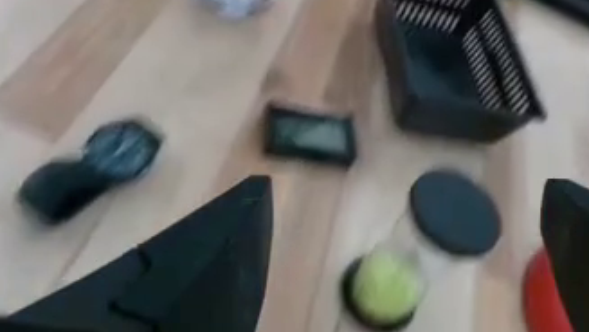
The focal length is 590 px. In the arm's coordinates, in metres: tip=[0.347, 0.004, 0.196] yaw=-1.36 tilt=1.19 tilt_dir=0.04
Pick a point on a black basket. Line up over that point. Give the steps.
Black basket: at (487, 83)
Where the gripper would land: below the image
Error right in the image ≈ 0.188 m
Error up in the image ≈ 0.298 m
Image right, in the arm's axes = (cos(yaw), sin(yaw)) = (cos(-1.36), sin(-1.36)) = (0.209, -0.978)
Image up, in the arm's axes = (-sin(yaw), cos(yaw)) = (0.978, 0.209)
Move = error right × image right + error up × image up = 0.188 × (0.209, -0.978) + 0.298 × (0.978, 0.209) = (0.331, -0.122) m
Goal = tip + move = (0.347, 0.004) + (0.331, -0.122) = (0.678, -0.118) m
Distance to move = √(0.331² + (-0.122)²) = 0.353 m
Lined up before the move (within 0.02 m)? 0.353 ≥ 0.02, so no
